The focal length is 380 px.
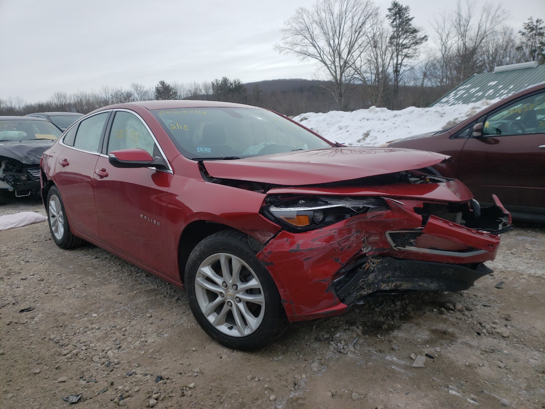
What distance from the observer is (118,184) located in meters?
3.00

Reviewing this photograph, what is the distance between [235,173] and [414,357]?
1482 mm

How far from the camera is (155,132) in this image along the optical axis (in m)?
2.81

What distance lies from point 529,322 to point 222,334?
6.53ft

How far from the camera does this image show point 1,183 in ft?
22.8

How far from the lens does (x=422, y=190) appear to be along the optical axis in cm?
215

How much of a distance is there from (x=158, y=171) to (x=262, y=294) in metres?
1.19

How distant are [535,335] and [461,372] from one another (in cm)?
69

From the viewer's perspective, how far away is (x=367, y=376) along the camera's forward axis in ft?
6.54

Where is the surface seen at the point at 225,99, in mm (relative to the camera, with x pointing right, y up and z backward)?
(-4479, 10083, -35875)

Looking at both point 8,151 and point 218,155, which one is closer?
point 218,155

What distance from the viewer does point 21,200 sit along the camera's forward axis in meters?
7.90

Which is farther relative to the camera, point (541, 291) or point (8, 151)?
point (8, 151)

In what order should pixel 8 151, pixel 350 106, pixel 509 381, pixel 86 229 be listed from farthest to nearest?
1. pixel 350 106
2. pixel 8 151
3. pixel 86 229
4. pixel 509 381

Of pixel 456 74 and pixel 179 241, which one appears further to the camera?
pixel 456 74

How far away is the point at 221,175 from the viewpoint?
231cm

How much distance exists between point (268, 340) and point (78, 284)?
7.15 feet

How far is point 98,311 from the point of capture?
9.51 feet

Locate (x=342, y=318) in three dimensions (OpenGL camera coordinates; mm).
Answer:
(479, -780, -2568)

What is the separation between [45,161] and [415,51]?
41.1 m

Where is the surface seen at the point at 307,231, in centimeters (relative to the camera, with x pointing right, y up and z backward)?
(18, -14, -192)

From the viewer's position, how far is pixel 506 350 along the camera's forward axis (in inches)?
85.5

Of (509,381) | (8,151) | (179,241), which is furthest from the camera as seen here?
(8,151)
